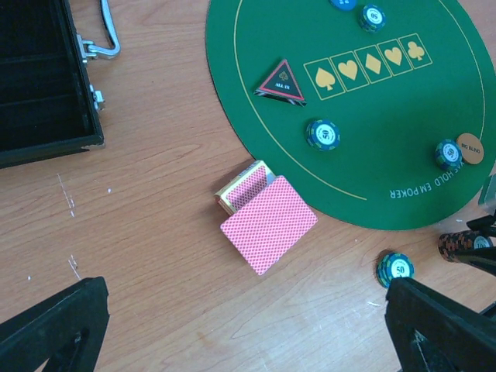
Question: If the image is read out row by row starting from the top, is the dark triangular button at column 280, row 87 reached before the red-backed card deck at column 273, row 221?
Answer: Yes

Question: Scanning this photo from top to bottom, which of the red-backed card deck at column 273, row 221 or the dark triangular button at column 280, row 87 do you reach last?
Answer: The red-backed card deck

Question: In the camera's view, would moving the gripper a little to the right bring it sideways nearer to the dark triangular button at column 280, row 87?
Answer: Yes

